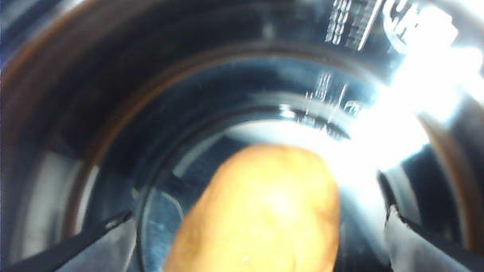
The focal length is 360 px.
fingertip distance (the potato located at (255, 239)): 0.02 m
